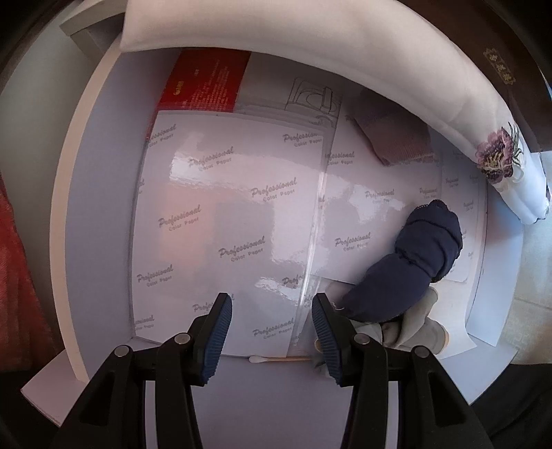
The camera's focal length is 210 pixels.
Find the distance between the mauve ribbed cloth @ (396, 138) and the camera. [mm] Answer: 190 mm
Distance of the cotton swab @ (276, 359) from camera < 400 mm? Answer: yes
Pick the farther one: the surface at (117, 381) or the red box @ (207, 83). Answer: the red box @ (207, 83)
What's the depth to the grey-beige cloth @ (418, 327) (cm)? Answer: 20.5 cm
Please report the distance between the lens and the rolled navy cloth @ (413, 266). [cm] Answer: 20.2 cm
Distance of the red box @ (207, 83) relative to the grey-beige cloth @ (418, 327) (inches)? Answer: 15.5 in
